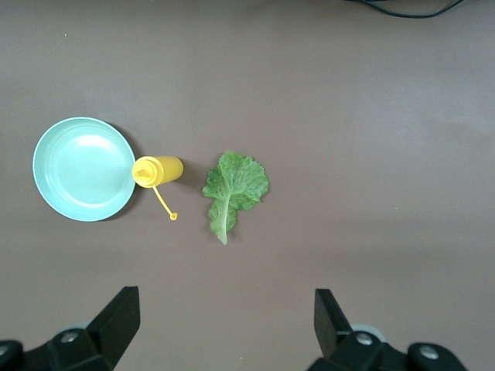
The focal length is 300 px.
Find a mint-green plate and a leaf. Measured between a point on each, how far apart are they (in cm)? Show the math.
Mint-green plate: at (83, 160), depth: about 58.0 cm
Leaf: at (237, 182), depth: about 57.1 cm
Offset in the image plane: about 30.5 cm
Depth offset = 58.0 - 57.1 = 0.9 cm
Distance = sqrt(offset in the image plane^2 + depth offset^2) = sqrt(30.5^2 + 0.9^2) = 30.5 cm
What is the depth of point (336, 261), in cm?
60.4
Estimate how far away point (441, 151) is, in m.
0.574
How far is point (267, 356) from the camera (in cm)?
63.1
